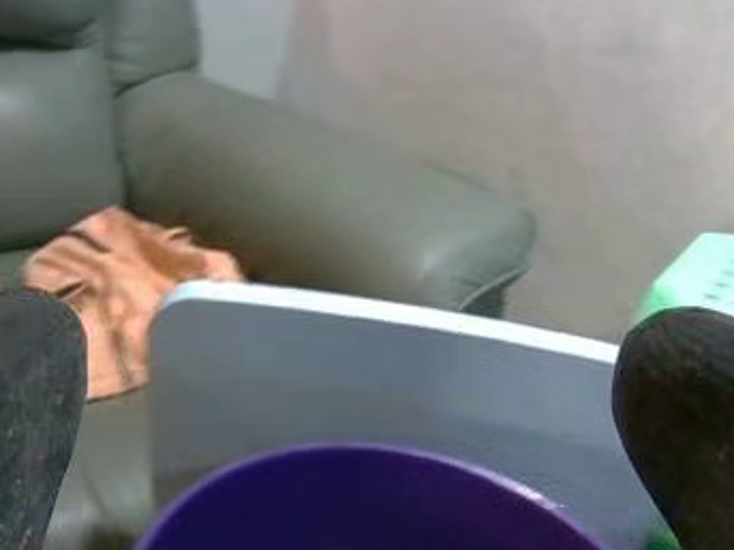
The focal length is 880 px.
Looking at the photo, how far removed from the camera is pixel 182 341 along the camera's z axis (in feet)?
1.83

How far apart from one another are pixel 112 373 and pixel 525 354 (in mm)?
403

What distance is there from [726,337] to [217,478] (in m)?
0.41

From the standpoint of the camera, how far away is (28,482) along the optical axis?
0.265 ft

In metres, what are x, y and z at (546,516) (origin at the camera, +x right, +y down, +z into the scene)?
(0.103, 0.140, 0.509)

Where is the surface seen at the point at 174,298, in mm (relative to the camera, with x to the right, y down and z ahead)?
(-124, 15, 551)

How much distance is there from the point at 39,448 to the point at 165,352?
0.49 metres

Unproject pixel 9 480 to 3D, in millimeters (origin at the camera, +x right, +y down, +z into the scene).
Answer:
(-32, 19, 75)

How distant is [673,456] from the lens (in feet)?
0.31

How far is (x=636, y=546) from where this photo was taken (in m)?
0.62

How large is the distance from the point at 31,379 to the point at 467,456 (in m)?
0.54

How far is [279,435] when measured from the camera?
58.3 cm

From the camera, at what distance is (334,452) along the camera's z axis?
0.52 m

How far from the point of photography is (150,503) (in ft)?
2.15

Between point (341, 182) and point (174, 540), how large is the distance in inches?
21.13

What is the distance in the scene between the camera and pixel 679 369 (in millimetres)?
93

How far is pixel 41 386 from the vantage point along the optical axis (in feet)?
0.28
